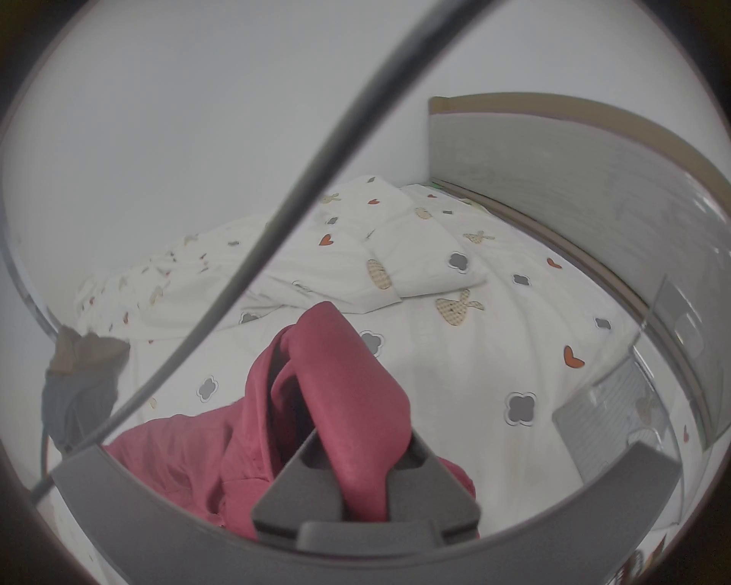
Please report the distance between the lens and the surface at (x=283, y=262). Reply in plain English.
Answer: The z-distance from the camera to the surface at (x=283, y=262) is 36.4 cm.
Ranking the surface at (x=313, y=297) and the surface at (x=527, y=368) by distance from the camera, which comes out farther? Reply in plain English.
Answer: For the surface at (x=313, y=297) versus the surface at (x=527, y=368), the deeper object is the surface at (x=313, y=297).
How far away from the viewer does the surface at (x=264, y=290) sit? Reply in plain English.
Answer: In this image, the depth of the surface at (x=264, y=290) is roughly 33.6 cm.
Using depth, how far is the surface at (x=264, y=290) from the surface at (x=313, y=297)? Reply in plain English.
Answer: Taking depth into account, the surface at (x=264, y=290) and the surface at (x=313, y=297) are 9.6 cm apart.
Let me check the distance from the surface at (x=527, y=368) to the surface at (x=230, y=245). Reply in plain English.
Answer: The distance of the surface at (x=527, y=368) from the surface at (x=230, y=245) is about 76.0 cm.
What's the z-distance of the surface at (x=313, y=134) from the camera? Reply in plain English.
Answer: In this image, the depth of the surface at (x=313, y=134) is roughly 62.9 cm.
